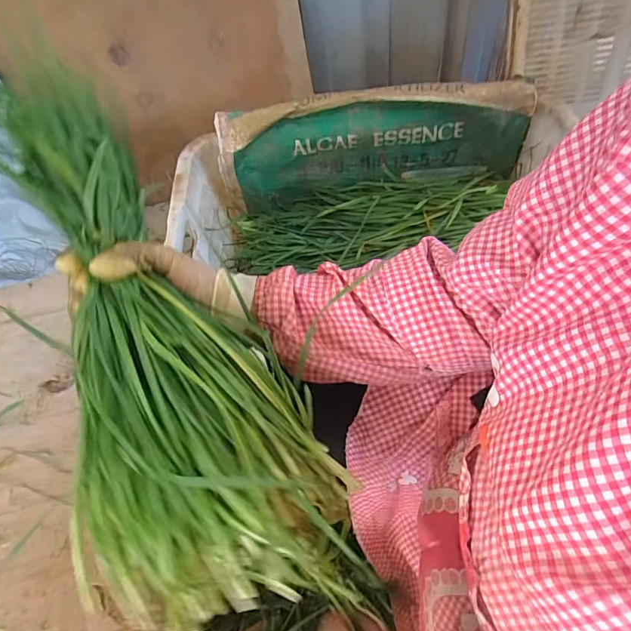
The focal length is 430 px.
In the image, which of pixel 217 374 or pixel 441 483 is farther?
pixel 441 483

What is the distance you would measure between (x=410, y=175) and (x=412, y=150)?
5.5cm

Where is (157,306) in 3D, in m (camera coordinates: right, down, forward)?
(-0.111, -0.006, 0.322)

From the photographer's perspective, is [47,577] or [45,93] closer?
[47,577]

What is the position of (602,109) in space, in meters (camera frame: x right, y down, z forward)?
(0.149, -0.106, 0.215)

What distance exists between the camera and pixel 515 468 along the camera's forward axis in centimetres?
20.6

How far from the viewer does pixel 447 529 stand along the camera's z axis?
326 mm

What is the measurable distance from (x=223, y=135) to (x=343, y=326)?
21.50 inches

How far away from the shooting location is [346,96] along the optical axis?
74.4cm

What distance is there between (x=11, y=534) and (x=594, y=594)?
0.504m

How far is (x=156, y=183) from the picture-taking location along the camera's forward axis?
1.223 metres

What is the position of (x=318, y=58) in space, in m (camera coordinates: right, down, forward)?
(0.017, -0.652, 1.139)

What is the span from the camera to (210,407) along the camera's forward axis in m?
0.295

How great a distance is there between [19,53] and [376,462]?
110.3 centimetres

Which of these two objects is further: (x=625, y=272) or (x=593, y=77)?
(x=593, y=77)

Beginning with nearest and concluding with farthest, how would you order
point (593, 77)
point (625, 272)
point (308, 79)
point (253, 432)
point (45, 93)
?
point (625, 272) < point (253, 432) < point (593, 77) < point (45, 93) < point (308, 79)

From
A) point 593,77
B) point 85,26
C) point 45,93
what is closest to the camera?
point 593,77

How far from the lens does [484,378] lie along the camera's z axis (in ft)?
1.207

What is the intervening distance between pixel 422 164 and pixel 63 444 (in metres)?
0.727

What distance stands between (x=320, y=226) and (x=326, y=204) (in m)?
0.067

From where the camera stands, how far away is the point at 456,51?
1.197 m

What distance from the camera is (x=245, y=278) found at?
38.2 centimetres

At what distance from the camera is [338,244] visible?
80.5cm
